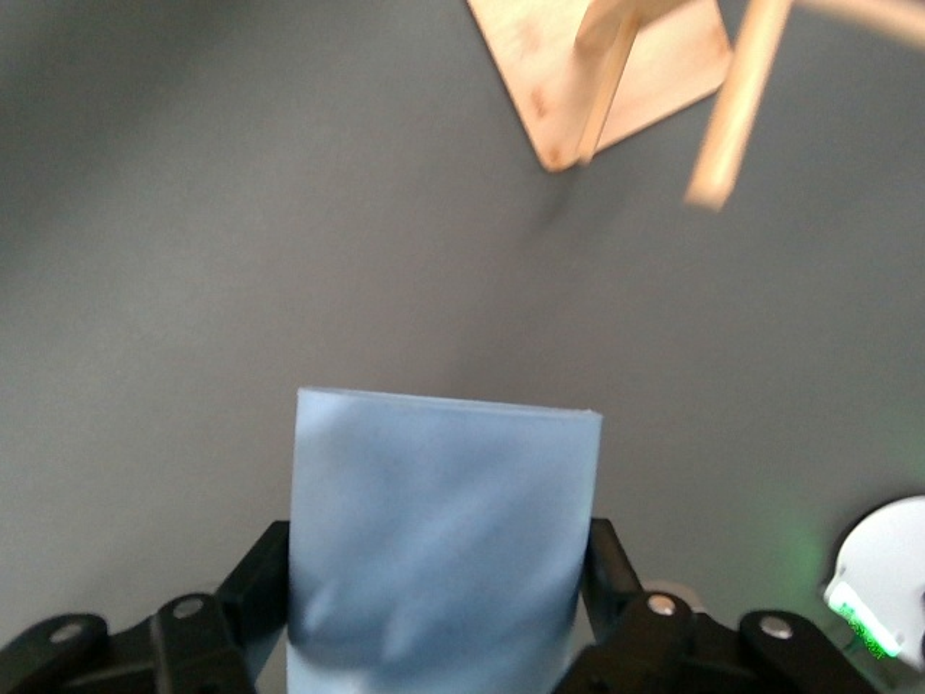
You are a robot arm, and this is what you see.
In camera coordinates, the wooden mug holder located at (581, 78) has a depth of 42.8 cm.
